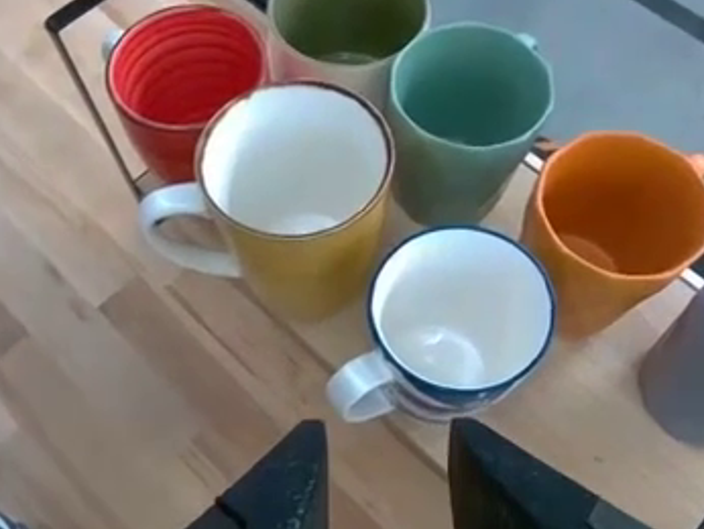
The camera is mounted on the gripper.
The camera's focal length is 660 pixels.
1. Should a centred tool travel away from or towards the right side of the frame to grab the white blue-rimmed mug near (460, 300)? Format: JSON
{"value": "towards"}
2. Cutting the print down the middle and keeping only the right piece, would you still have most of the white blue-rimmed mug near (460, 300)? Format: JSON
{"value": "yes"}
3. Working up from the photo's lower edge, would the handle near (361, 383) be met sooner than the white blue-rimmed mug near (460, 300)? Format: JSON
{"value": "yes"}
